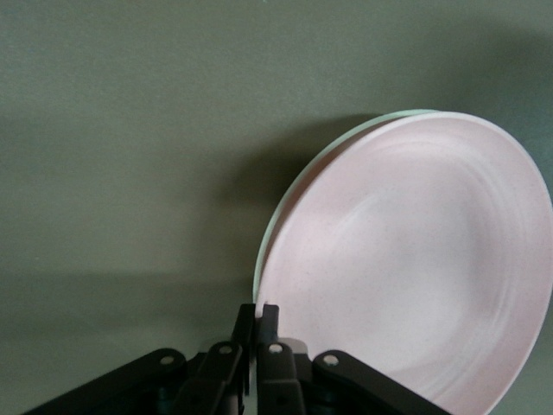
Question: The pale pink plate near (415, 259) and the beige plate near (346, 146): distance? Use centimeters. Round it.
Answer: Approximately 8cm

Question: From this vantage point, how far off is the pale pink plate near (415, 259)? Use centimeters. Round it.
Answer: Approximately 19cm

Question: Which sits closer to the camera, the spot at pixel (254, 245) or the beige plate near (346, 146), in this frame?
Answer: The beige plate near (346, 146)

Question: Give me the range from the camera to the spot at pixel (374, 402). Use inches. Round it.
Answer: Approximately 4in

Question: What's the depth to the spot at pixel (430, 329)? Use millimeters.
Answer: Approximately 206mm

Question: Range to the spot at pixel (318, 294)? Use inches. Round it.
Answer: Approximately 7in

